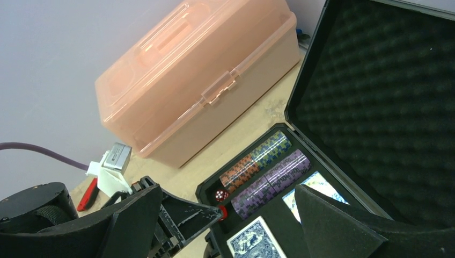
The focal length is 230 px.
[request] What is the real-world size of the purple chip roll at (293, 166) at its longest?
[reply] I'd put the purple chip roll at (293, 166) at 2.7 inches.
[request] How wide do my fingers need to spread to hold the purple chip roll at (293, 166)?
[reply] 1.4 inches
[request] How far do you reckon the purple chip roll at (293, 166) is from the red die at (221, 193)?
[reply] I'd say 5.4 inches.
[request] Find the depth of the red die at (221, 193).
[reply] Estimated at 16.1 inches.
